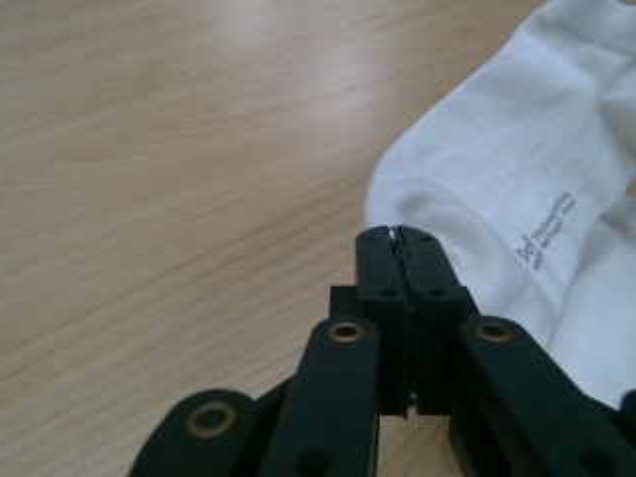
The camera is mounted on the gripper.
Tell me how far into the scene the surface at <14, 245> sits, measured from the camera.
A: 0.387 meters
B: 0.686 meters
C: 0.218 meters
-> C
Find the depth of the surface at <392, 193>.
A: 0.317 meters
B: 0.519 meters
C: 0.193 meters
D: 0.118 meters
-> D
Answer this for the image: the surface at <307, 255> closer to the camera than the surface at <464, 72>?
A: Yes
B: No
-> A
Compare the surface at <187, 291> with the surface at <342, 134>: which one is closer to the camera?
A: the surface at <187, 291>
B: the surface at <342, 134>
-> A
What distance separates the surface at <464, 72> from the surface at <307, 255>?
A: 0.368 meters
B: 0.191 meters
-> B
